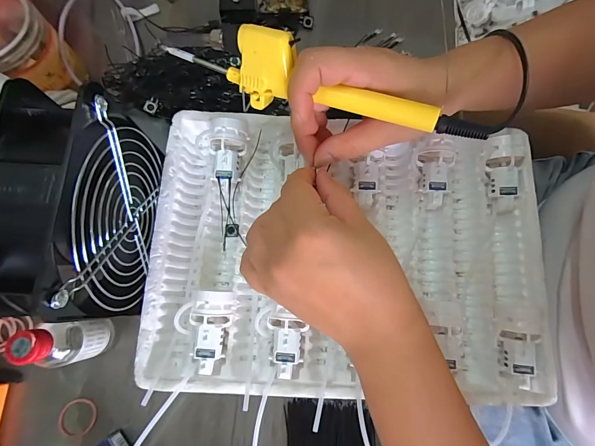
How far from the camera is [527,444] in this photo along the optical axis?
36.3 cm

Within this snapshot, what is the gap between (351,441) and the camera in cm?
30.5

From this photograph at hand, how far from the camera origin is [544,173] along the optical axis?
0.446m

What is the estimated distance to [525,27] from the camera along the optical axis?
30.1cm

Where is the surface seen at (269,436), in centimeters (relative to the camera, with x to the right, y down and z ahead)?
(-2.5, 18.9, 29.4)

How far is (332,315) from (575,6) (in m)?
0.352

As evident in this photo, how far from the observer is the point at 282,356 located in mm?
268

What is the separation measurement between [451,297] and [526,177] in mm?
134

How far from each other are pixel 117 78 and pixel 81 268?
24.5 centimetres

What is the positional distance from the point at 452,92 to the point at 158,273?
10.68 inches

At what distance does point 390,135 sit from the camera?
0.793ft

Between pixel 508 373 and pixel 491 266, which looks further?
pixel 491 266

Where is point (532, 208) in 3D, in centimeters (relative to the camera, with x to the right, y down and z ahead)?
(21.8, -1.4, 30.8)

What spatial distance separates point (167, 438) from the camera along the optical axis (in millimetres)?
290

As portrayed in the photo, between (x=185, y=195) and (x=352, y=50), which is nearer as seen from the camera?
(x=352, y=50)

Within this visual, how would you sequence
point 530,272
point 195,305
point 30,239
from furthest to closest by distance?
point 530,272 → point 195,305 → point 30,239

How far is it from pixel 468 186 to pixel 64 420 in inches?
17.12

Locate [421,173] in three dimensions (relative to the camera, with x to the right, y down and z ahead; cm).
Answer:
(11.9, -4.7, 31.9)

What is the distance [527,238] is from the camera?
1.007 feet

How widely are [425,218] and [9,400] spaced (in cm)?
42.8

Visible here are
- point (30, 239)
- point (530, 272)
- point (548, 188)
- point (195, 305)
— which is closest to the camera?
point (30, 239)

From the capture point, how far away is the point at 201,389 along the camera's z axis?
26.4 centimetres

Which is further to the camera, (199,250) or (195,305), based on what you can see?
(199,250)
